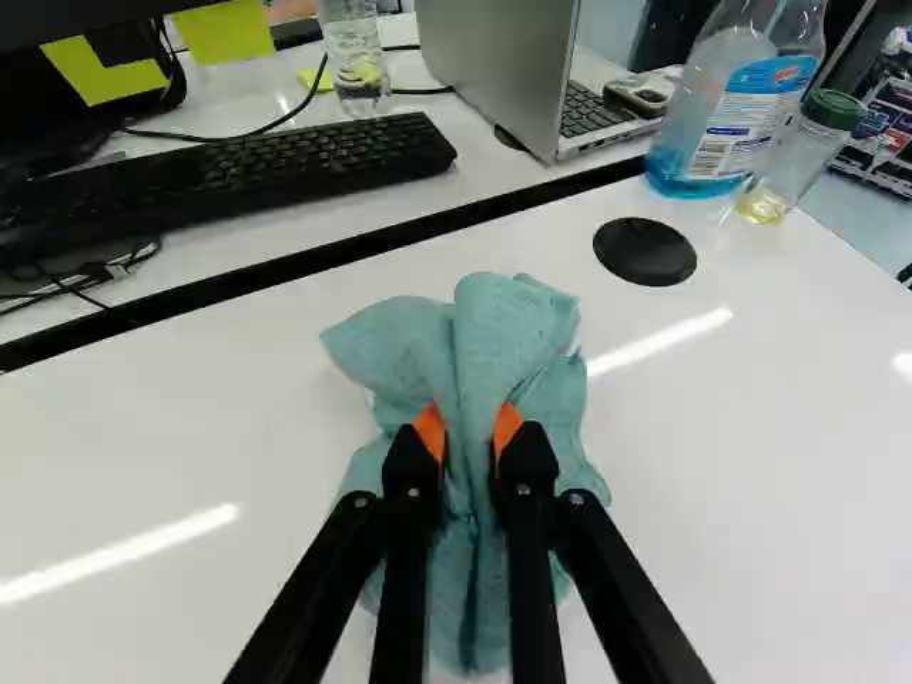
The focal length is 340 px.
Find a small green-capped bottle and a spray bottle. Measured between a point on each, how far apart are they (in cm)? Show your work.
Small green-capped bottle: at (805, 150), depth ≈ 27.5 cm
Spray bottle: at (728, 113), depth ≈ 27.9 cm
Offset across the image ≈ 7.2 cm
Depth offset = 27.9 - 27.5 = 0.4 cm
Straight-line distance = sqrt(offset across the image^2 + depth offset^2) = sqrt(7.2^2 + 0.4^2) = 7.2 cm
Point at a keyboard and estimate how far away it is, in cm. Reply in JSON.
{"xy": [285, 164], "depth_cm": 32.3}
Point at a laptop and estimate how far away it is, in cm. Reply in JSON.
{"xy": [498, 73], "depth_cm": 36.3}
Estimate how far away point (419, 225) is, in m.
0.33
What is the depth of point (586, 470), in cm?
17.0
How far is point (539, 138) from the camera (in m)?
0.35
